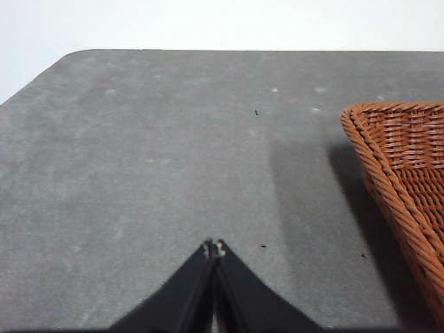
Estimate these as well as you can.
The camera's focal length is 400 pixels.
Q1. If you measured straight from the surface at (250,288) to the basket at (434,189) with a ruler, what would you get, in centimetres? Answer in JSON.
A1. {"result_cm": 30.5}

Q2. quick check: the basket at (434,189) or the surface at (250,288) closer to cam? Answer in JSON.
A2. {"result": "surface at (250,288)"}

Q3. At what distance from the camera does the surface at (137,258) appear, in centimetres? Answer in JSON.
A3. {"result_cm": 28.4}

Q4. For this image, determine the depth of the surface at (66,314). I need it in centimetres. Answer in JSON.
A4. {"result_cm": 24.3}

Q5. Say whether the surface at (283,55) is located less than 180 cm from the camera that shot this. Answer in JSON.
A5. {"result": true}

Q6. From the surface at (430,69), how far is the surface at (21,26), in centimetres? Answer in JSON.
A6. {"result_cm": 69.6}

